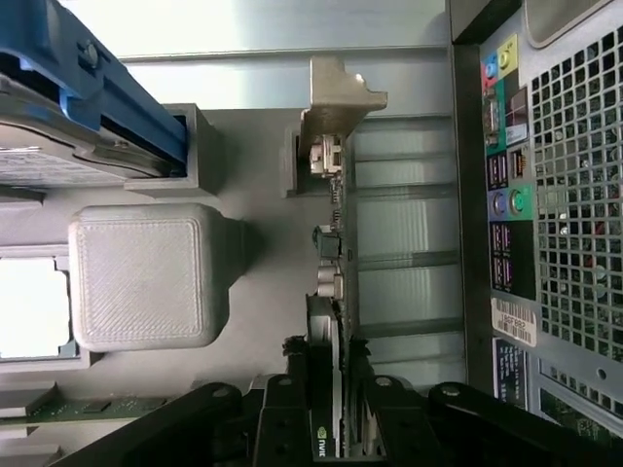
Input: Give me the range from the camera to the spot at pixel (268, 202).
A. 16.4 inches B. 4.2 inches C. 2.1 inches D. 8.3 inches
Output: D.
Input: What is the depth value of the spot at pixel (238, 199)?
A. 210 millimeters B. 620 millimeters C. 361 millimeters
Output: A.
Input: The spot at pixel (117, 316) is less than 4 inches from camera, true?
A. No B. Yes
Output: B.
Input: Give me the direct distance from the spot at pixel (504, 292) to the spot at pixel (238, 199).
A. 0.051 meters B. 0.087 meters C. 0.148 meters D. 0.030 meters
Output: C.
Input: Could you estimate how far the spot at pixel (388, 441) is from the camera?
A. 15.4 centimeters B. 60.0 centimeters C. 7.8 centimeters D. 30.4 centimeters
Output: C.
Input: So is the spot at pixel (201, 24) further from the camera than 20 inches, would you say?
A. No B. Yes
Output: A.
